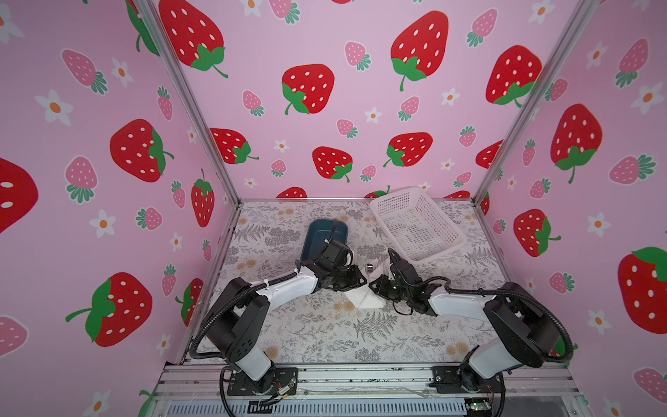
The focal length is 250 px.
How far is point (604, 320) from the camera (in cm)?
66.2
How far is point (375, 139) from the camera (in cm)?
103.8
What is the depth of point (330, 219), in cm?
116.7
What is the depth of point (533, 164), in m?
0.93
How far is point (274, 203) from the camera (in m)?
1.23
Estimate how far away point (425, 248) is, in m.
1.06
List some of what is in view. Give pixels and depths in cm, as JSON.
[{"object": "white perforated plastic basket", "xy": [418, 230], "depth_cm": 112.3}]
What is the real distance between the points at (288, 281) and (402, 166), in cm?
80.0
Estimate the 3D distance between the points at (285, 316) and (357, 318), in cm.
25.1
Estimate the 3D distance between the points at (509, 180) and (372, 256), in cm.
64.6
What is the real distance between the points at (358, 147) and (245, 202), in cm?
60.6
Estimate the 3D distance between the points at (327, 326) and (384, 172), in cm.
70.2
